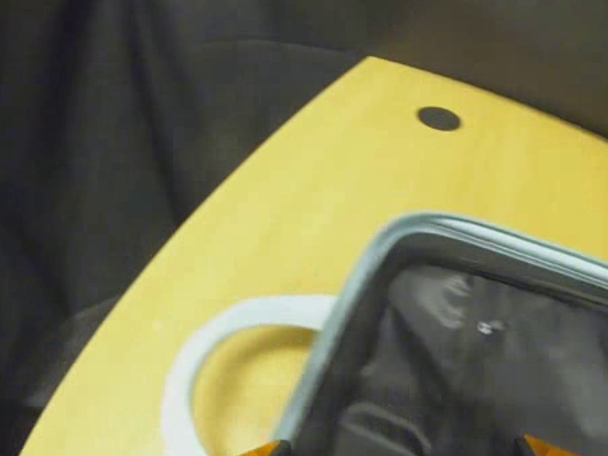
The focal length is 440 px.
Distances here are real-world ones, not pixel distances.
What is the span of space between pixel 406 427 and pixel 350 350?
5.3 cm

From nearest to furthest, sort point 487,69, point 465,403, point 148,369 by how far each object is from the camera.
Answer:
1. point 465,403
2. point 148,369
3. point 487,69

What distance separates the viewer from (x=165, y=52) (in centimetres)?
57.2

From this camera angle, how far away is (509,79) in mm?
490

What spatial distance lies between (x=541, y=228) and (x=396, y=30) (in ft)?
1.159

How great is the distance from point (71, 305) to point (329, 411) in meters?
0.693

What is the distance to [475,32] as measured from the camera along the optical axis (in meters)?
0.461

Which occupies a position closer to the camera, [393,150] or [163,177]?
[393,150]

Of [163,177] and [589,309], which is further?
[163,177]

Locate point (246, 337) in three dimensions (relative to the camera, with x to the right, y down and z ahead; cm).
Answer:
(-3.8, 7.6, 26.0)

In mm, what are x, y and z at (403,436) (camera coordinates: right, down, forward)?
(45, 117, 185)

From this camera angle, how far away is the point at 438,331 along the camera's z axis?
237 mm

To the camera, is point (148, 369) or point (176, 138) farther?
point (176, 138)

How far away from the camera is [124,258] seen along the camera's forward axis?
2.480ft

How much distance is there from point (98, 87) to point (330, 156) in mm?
389

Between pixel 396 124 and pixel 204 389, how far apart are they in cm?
36.8

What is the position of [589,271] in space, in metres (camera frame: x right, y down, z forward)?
(0.177, 0.028, 0.224)

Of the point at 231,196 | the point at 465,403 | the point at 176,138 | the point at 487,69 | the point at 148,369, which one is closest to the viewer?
the point at 465,403

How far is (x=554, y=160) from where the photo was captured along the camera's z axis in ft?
1.437

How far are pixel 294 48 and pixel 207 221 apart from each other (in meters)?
0.379

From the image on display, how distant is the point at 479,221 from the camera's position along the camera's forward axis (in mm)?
251

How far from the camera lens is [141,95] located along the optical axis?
604 millimetres

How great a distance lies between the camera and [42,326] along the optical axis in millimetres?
666
